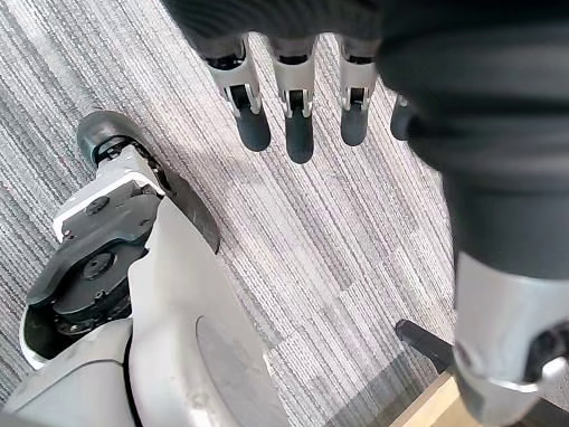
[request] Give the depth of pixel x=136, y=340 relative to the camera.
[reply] 7.3 cm
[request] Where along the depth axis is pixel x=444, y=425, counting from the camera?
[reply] 36.4 cm
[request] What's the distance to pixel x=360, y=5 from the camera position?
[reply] 5.5 cm
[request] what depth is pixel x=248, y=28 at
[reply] 7.1 cm
